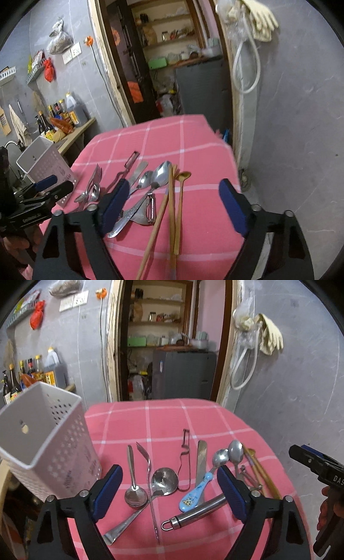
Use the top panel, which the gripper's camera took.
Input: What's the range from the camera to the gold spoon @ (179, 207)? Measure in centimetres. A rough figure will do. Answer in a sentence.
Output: From the viewpoint of this photo, the gold spoon @ (179, 207) is 18 centimetres away.
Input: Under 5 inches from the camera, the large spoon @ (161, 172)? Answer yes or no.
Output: No
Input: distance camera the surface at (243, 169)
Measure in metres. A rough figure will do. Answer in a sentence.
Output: The surface at (243, 169) lies at roughly 1.04 metres from the camera.
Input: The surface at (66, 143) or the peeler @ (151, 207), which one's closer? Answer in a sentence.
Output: Looking at the peeler @ (151, 207) and the surface at (66, 143), the camera sits closer to the peeler @ (151, 207).
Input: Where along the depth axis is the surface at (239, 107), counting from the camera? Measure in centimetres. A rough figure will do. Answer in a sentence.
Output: In camera coordinates, the surface at (239, 107) has a depth of 72 centimetres.
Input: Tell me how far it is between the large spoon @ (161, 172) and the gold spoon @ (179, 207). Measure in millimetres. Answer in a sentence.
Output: The actual distance between the large spoon @ (161, 172) and the gold spoon @ (179, 207) is close to 71 millimetres.
